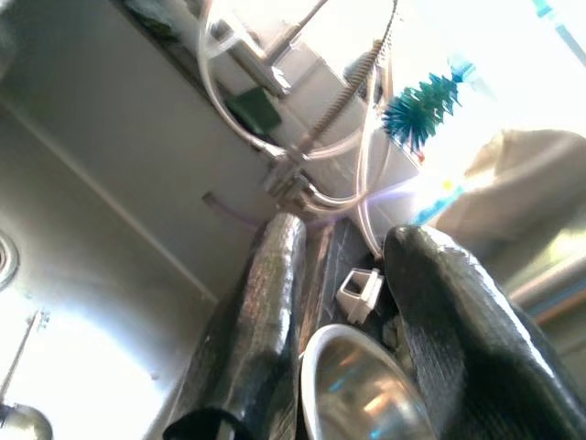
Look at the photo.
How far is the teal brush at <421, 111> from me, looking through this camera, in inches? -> 13.3
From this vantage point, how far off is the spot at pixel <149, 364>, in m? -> 0.409
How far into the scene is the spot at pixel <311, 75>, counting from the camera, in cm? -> 47.1
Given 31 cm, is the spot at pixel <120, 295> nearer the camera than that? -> no
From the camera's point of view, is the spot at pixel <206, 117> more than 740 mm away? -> no
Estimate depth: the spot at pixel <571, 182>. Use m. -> 0.344
